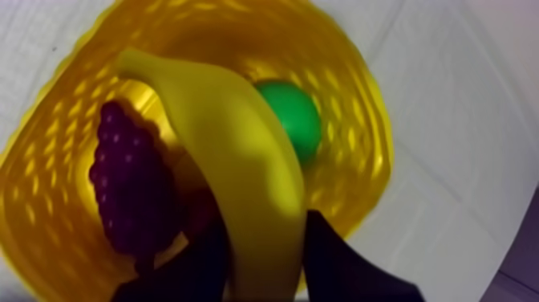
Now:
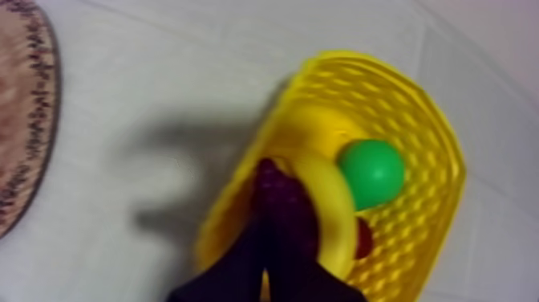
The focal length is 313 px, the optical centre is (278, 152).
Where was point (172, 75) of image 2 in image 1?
out of view
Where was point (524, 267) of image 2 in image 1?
[460, 283]
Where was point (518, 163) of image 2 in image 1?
[489, 167]
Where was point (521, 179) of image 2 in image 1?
[487, 186]
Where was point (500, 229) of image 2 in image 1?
[443, 236]
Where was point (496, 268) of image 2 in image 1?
[425, 278]
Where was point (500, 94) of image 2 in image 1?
[491, 80]
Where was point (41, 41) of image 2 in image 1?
out of view
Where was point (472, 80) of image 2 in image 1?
[458, 52]
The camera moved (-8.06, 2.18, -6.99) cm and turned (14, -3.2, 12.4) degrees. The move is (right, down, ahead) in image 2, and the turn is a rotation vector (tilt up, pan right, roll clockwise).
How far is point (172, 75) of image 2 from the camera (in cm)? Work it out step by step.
Same point in image 1: out of view, so can't triangulate
Depth by eye ≈ 27.3 cm
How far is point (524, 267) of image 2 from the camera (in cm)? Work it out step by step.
Same point in image 1: (460, 283)
Lens distortion: too large to triangulate
Depth by eye ≈ 39.6 cm
